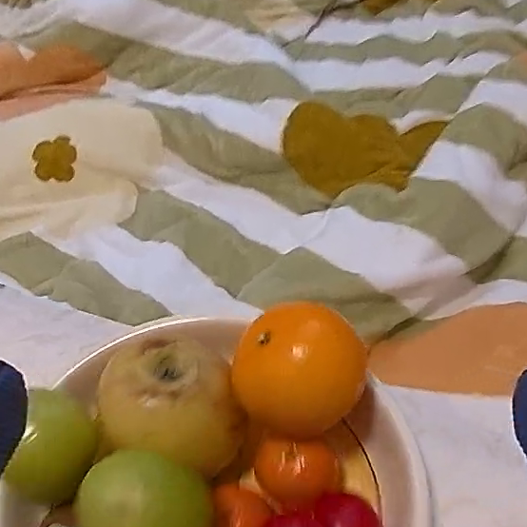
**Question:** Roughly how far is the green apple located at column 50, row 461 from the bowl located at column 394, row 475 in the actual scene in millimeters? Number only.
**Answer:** 151

